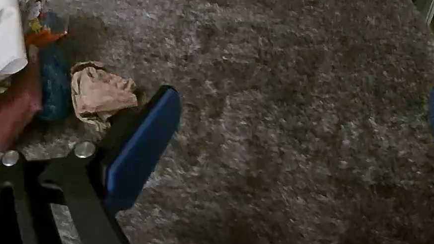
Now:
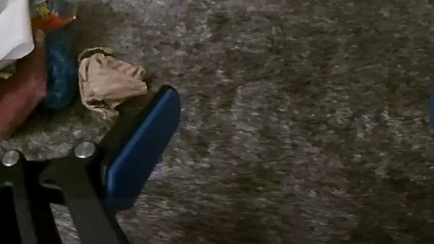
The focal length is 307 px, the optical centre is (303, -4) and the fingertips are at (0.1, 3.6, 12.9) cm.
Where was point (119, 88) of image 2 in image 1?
[110, 101]
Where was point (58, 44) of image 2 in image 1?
[52, 59]
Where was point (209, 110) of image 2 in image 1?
[199, 120]
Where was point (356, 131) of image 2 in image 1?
[343, 138]
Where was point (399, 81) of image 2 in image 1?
[386, 88]
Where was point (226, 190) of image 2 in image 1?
[217, 198]
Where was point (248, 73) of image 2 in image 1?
[236, 83]
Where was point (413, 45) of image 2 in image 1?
[399, 52]
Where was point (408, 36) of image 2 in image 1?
[395, 43]
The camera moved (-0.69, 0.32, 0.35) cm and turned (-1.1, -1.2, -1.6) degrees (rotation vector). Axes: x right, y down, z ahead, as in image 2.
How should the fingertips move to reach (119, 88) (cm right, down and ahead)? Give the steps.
Same point in image 1: (110, 101)
Lens distortion: too large to triangulate
Depth ≈ 15.7 cm
Right of the camera ≈ -11.3 cm
Down from the camera ≈ 5.6 cm
Offset = (right, down, depth) - fingertips = (-11.3, 5.6, 15.7) - (0.1, 3.6, 12.9) = (-11.4, 2.0, 2.8) cm
Between the fingers? no
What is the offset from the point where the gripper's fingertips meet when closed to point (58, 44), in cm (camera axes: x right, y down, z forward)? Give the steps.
Same point in image 1: (52, 59)
Lens distortion: too large to triangulate
Depth ≈ 17.6 cm
Right of the camera ≈ -18.6 cm
Down from the camera ≈ 3.7 cm
Offset = (right, down, depth) - fingertips = (-18.6, 3.7, 17.6) - (0.1, 3.6, 12.9) = (-18.7, 0.1, 4.7) cm
Between the fingers? no
